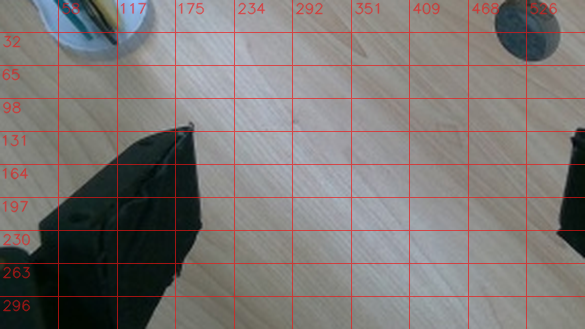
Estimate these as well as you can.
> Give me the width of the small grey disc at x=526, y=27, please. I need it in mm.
48
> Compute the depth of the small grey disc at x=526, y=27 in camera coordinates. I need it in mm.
316
